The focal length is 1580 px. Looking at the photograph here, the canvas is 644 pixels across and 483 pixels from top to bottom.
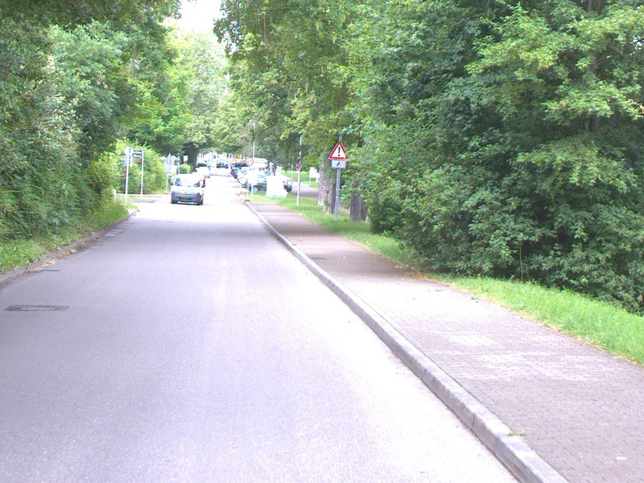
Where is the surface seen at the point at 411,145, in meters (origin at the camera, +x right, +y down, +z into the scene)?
(1.66, -1.75, 29.17)

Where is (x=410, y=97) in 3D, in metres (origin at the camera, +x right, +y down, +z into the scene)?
(1.77, -2.84, 31.28)

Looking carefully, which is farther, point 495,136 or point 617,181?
point 495,136

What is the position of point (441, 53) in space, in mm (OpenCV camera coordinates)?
(2117, -3317, 28009)

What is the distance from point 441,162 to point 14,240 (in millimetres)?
8769

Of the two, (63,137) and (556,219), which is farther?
(63,137)

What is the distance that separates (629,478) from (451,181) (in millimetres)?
19800

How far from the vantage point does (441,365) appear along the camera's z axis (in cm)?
1392

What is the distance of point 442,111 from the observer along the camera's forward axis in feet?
95.6

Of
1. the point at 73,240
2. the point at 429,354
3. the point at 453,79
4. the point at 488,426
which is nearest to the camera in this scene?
the point at 488,426

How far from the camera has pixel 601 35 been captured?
25.3 m

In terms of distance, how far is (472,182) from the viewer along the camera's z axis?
94.6 feet

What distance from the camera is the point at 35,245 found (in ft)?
104

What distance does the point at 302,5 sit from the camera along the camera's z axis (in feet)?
168

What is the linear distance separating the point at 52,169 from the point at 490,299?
44.1 feet

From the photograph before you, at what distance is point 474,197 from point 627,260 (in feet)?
9.57

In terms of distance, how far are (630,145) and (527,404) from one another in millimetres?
16707

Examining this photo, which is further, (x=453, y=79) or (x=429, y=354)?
(x=453, y=79)

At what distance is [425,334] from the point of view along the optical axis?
17143 millimetres

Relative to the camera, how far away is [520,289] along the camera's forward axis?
929 inches

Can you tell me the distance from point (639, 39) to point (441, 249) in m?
7.10

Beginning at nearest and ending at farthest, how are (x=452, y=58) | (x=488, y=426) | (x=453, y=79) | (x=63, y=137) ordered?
(x=488, y=426)
(x=452, y=58)
(x=453, y=79)
(x=63, y=137)

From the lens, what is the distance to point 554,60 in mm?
24722
